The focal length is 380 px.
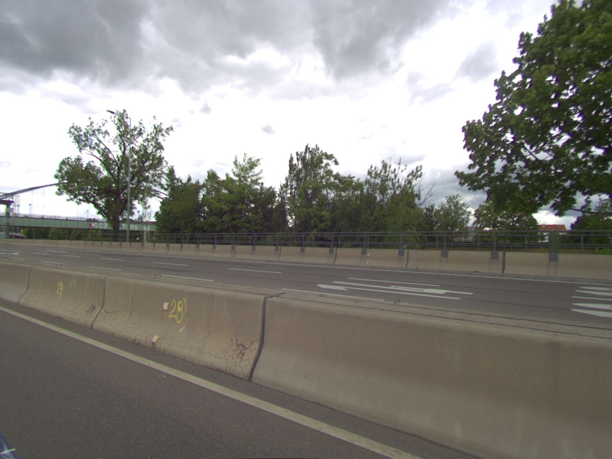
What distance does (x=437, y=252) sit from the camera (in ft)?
50.8

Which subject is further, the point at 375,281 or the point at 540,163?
the point at 540,163

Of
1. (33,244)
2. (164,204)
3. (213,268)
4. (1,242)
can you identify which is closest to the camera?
(213,268)

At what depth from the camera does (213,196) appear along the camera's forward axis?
3380 cm

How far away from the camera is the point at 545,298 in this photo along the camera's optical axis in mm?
8987

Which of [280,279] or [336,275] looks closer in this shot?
[280,279]

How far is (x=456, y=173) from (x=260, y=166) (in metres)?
14.5

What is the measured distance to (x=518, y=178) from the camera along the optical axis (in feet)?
68.9

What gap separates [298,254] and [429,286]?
927 cm

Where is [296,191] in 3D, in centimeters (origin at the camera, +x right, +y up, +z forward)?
(-75, 278, 2903)

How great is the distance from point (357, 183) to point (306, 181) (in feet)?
18.2

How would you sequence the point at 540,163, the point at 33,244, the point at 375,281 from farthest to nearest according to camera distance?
the point at 33,244, the point at 540,163, the point at 375,281

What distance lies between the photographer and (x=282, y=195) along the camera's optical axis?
28.1 m

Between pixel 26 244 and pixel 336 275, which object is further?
pixel 26 244

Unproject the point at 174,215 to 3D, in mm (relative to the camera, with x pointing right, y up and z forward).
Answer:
(-10959, 1143, 31213)

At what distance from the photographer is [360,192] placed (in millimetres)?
28159

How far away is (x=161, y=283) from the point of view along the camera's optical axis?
38.5 ft

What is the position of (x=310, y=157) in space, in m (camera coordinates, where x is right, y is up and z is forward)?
(0.36, 5.62, 30.52)

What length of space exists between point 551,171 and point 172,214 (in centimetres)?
2621

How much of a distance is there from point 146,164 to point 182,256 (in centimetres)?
2893

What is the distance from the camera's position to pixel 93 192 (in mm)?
44759

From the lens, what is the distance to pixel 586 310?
769cm

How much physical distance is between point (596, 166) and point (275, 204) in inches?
819
